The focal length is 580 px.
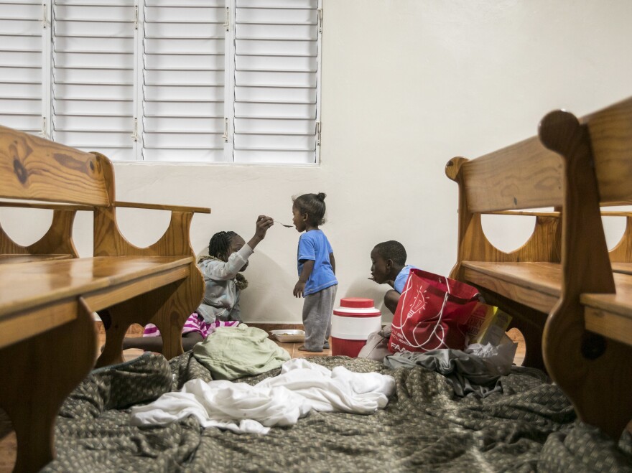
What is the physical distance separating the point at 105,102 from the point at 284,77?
126 cm

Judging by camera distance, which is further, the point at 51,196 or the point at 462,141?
the point at 462,141

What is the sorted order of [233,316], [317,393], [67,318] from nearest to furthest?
[67,318] < [317,393] < [233,316]

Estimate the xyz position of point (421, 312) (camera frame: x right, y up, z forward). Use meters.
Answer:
(0.44, -0.32, 2.44)

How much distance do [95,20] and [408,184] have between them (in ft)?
7.94

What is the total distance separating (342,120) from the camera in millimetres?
3969

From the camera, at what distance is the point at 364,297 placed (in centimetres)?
399

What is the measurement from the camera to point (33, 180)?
6.72ft

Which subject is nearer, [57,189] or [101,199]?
[57,189]

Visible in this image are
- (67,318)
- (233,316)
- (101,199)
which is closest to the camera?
(67,318)

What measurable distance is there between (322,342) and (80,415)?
6.33ft

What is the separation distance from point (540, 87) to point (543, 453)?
3119 millimetres

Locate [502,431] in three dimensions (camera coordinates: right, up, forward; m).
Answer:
(0.53, -0.56, 1.66)

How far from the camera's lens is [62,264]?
6.26ft

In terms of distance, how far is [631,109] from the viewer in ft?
3.76

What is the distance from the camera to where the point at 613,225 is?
13.0ft

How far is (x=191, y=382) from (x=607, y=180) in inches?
55.8

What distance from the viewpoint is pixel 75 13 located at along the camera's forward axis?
3994 mm

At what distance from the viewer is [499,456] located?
154 centimetres

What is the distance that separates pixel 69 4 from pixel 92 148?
3.21 feet

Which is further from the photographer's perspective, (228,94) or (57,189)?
(228,94)

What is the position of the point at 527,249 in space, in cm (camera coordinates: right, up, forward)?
(96, -6, 264)

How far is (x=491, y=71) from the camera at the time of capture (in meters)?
3.96
